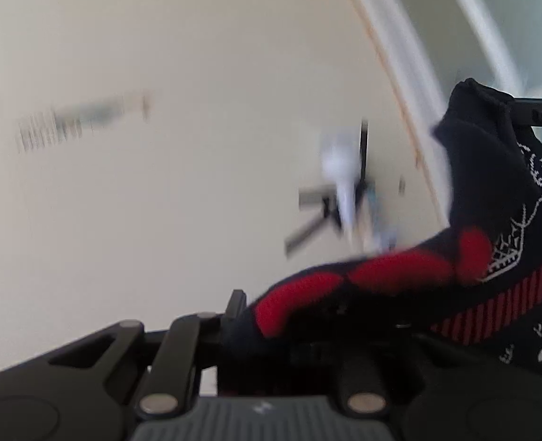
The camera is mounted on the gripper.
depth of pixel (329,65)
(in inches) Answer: 27.8 in
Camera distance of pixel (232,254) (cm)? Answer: 60.1 cm
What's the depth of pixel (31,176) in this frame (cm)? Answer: 46.4 cm
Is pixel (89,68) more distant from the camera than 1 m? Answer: No
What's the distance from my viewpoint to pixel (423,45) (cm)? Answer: 72.4 cm
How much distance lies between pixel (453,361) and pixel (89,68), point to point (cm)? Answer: 63.2 cm
